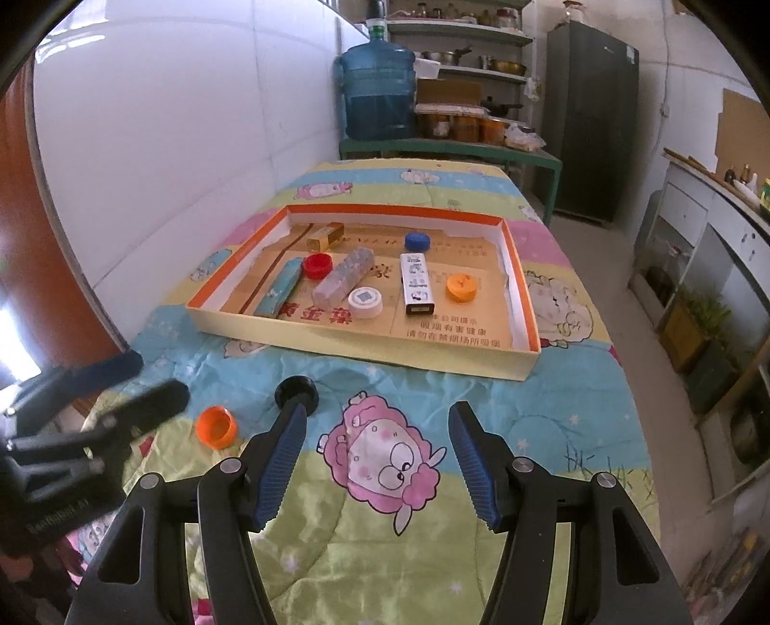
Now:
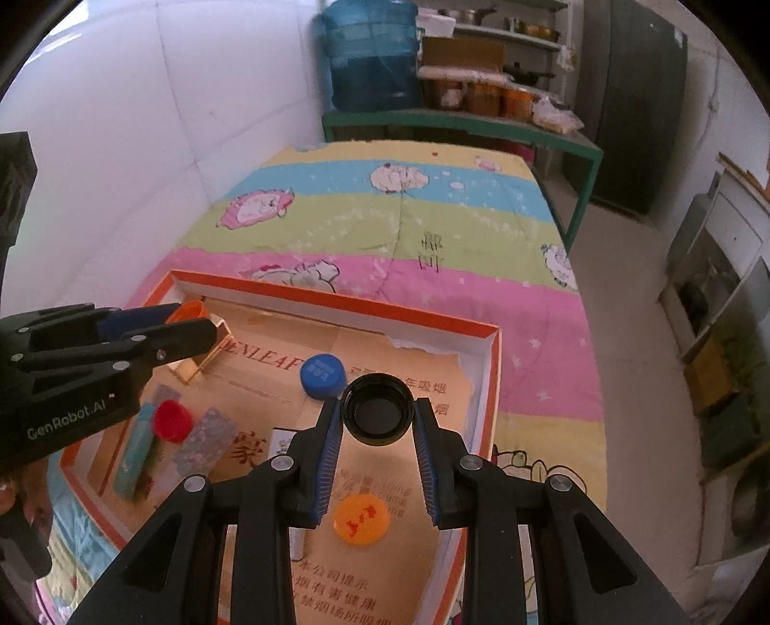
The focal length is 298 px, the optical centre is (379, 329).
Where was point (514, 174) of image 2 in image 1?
[495, 175]
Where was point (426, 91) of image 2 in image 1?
[420, 124]
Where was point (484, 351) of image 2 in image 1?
[498, 231]
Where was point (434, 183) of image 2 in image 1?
[444, 179]
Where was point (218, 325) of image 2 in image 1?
[341, 224]
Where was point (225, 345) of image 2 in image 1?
[342, 239]
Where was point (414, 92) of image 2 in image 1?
[411, 125]
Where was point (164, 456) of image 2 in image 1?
[307, 289]
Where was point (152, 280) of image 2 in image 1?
[249, 224]
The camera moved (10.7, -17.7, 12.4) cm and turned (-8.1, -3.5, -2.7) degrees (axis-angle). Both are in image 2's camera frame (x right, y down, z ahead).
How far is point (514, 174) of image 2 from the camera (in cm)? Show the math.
In image 1: (495, 175)
Lens distortion: too large to triangulate
Depth ~ 39.8 cm
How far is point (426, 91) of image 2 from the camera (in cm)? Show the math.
In image 1: (420, 124)
Lens distortion: too large to triangulate
Depth ~ 64.5 cm
